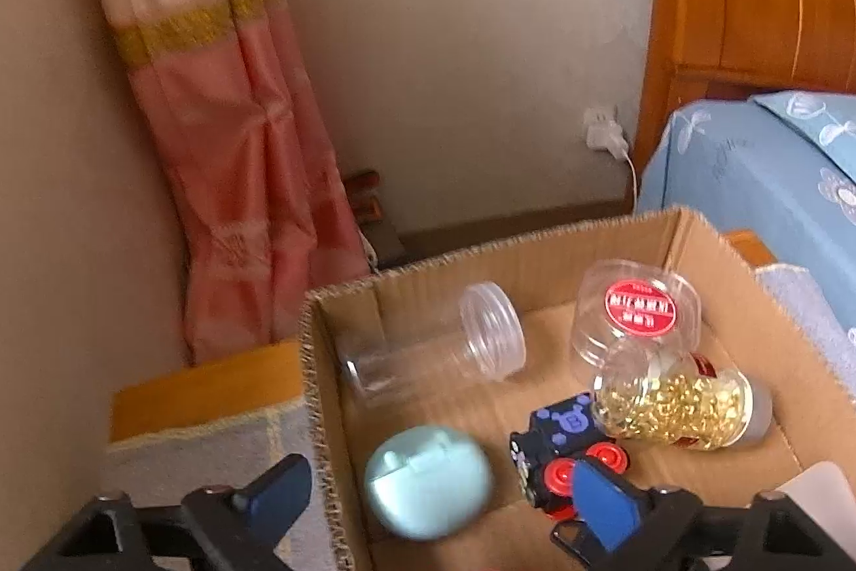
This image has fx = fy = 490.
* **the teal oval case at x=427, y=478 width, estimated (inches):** 2.3
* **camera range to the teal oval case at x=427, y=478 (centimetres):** 21.8
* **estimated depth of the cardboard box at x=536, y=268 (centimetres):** 28.6
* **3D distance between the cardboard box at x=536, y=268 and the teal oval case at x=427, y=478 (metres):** 0.141
